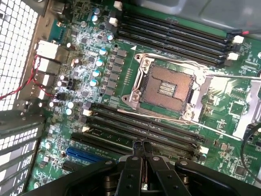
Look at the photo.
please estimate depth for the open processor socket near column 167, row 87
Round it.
About 21 centimetres
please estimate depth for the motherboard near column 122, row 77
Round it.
About 21 centimetres
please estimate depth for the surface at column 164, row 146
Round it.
About 20 centimetres
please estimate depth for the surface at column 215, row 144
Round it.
About 20 centimetres
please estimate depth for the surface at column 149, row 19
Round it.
About 20 centimetres
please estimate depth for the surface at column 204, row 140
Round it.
About 18 centimetres
